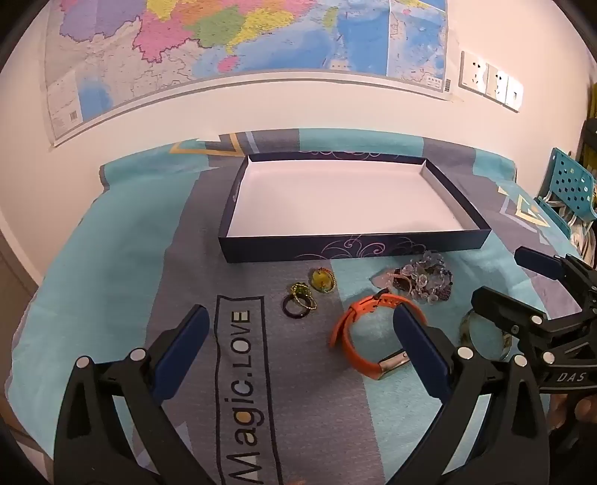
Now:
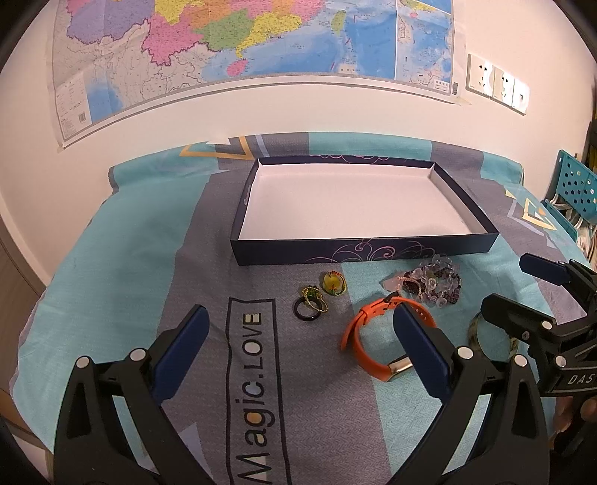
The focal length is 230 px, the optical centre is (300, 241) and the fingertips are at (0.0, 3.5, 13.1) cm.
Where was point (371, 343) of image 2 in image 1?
[361, 341]
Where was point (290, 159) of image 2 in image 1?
[280, 155]
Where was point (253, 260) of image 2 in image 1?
[242, 258]
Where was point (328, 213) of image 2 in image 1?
[317, 210]
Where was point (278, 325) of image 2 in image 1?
[266, 322]
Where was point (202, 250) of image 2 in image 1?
[190, 247]
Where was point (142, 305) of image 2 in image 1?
[131, 304]
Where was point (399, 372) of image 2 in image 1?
[390, 370]
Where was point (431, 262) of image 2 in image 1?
[422, 258]
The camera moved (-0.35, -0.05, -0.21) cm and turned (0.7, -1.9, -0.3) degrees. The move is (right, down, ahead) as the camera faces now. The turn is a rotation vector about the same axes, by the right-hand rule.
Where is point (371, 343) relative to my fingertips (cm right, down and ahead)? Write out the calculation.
In image 1: (361, 341)
Lens distortion: too large to triangulate
Estimated depth ≈ 15.5 cm
Right of the camera ≈ 5.3 cm
Down from the camera ≈ 7.7 cm
Offset = (right, down, depth) - fingertips = (5.3, 7.7, 15.5) - (0.0, 3.5, 13.1) = (5.3, 4.2, 2.4) cm
Is that point where the fingertips would close? no
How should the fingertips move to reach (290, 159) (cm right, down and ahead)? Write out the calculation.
In image 1: (280, 155)
Lens distortion: small
With the camera's turn undone = (280, 155) rotated by (-0.7, 1.9, 0.3) degrees = (288, 158)
Parallax in x = 288 - 290 = -2 px, too small to triangulate
Estimated depth ≈ 33.0 cm
Right of the camera ≈ -1.5 cm
Down from the camera ≈ -12.3 cm
Offset = (right, down, depth) - fingertips = (-1.5, -12.3, 33.0) - (0.0, 3.5, 13.1) = (-1.5, -15.8, 19.9) cm
Is that point where the fingertips would close? no
